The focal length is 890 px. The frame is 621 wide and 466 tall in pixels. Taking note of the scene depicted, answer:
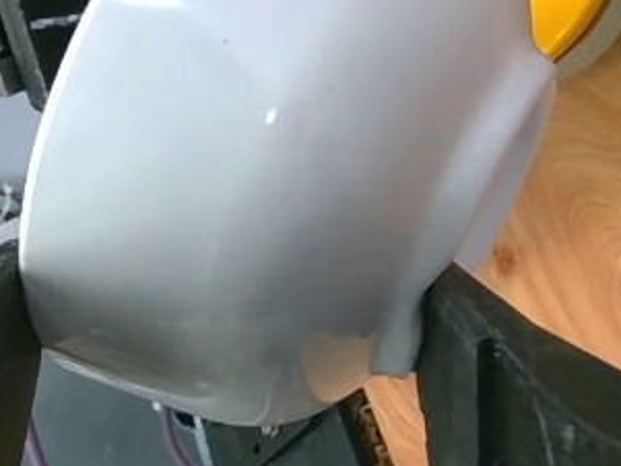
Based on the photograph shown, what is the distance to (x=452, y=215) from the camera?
4.94 inches

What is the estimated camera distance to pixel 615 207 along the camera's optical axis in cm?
40.8

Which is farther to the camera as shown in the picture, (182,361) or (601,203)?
(601,203)

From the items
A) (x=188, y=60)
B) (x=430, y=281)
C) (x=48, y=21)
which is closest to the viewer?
(x=188, y=60)

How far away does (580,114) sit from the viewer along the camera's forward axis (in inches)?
16.94

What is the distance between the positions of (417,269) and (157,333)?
0.038 m

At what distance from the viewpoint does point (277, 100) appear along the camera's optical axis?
0.359 ft

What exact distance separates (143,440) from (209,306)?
1.884ft

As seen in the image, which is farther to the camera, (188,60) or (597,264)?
(597,264)

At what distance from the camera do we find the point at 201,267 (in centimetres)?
11.5

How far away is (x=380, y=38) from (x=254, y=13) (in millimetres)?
17

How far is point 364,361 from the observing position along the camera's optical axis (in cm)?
13.6

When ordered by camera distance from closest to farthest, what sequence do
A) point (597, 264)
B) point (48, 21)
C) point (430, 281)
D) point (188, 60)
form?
point (188, 60) → point (430, 281) → point (48, 21) → point (597, 264)

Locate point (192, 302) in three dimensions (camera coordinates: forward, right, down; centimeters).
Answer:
(11.8, -1.6, 0.9)

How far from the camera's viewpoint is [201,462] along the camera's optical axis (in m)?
0.603

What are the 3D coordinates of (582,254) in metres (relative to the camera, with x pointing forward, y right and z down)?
(0.418, 0.125, 0.009)

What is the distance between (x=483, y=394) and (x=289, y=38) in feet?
0.159

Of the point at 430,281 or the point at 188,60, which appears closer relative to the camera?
the point at 188,60

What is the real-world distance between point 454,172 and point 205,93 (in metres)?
0.037

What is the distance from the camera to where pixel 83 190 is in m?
0.114

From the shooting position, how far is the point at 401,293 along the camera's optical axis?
129mm

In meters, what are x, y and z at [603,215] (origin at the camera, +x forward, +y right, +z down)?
(0.412, 0.133, -0.009)

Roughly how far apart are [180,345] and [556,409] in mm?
57
